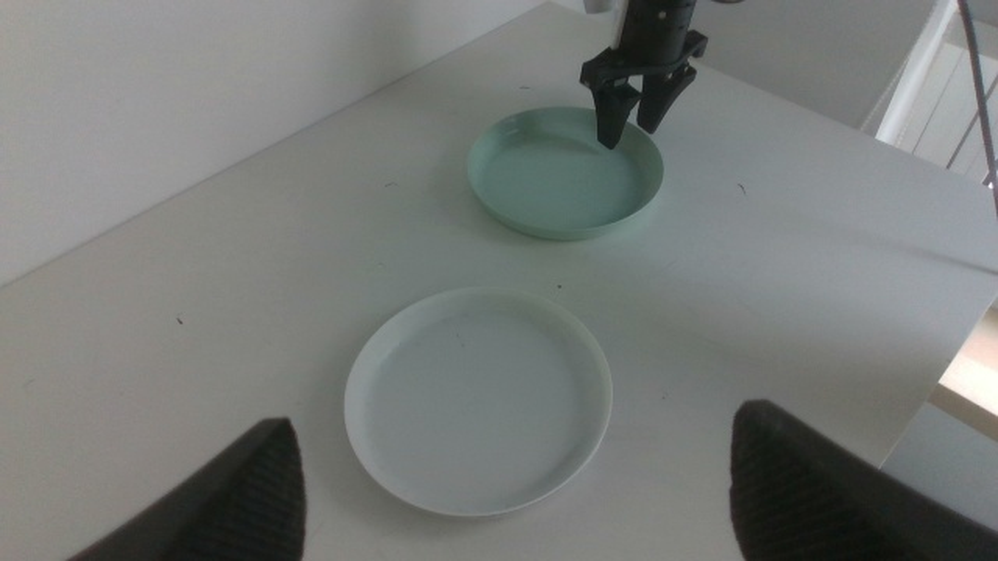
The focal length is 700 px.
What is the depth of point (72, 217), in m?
0.598
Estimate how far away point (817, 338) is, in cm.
55.4
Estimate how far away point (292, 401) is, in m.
0.522
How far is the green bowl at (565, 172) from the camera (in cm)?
67.5
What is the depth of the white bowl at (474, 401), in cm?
49.4
